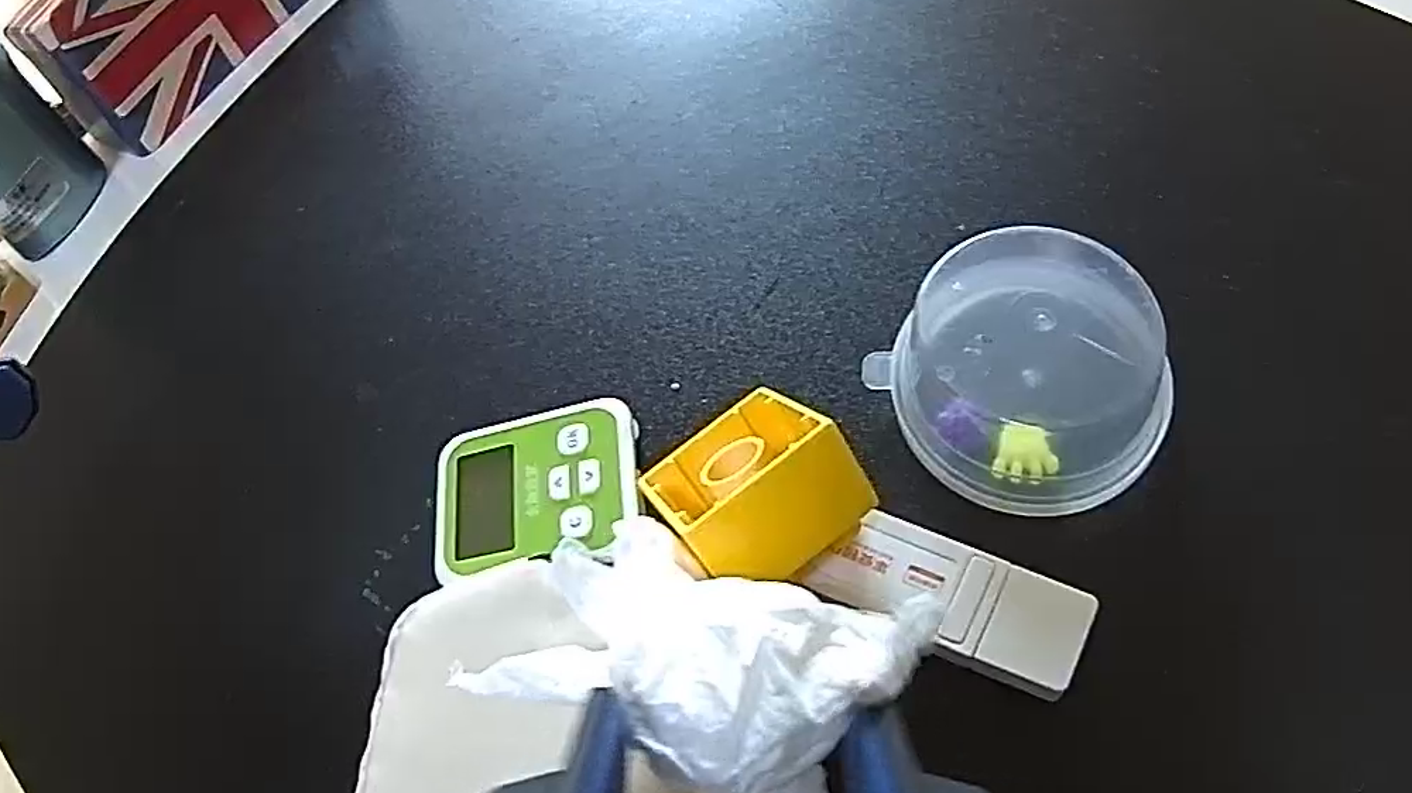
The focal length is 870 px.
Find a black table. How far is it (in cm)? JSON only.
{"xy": [1368, 717], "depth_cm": 13.1}
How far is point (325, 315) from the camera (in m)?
0.23
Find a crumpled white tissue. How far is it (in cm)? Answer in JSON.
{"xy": [747, 682], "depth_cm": 11.4}
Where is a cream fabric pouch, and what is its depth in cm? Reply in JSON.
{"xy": [465, 717], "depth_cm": 15.2}
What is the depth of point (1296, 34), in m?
0.21
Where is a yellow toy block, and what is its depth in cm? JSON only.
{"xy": [761, 484], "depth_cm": 14.2}
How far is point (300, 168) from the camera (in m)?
0.28
